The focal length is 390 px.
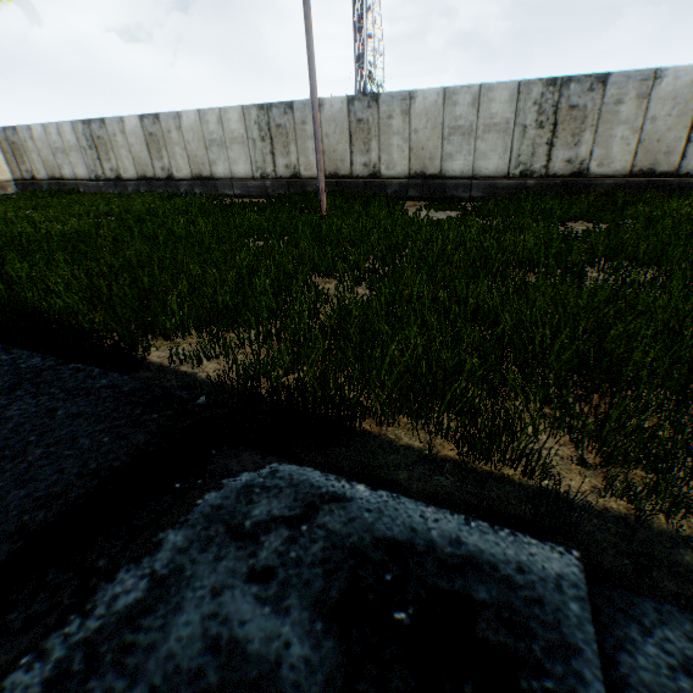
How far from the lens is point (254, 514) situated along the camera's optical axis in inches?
109

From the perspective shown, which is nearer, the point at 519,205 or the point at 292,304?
the point at 292,304

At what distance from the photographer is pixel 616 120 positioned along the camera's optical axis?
1190cm

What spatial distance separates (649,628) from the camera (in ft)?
7.28

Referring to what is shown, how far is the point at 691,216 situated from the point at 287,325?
11226 millimetres

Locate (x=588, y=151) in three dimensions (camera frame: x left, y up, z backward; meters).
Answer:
(-7.93, 6.39, -12.54)

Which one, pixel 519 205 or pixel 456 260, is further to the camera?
pixel 519 205

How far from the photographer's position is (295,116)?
15820mm

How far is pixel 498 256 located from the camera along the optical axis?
6.99 m

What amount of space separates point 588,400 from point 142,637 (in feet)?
13.3

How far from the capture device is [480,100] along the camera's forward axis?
13071 millimetres

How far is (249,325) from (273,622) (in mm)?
4413

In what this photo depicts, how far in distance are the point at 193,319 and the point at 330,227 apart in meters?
5.59

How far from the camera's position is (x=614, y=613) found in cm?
231

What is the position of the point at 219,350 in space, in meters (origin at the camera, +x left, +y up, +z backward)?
(1.80, -0.05, -5.54)

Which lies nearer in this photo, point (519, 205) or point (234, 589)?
point (234, 589)

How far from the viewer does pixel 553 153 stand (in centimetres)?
1294

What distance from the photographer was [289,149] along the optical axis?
54.4 ft

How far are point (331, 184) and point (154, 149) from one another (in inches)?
386

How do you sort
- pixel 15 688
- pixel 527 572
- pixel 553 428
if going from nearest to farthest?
pixel 15 688 → pixel 527 572 → pixel 553 428

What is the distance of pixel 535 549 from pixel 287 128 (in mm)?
17582

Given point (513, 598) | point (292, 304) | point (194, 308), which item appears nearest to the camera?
point (513, 598)

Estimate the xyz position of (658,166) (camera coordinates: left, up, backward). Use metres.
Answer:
(-9.80, 5.67, -12.01)
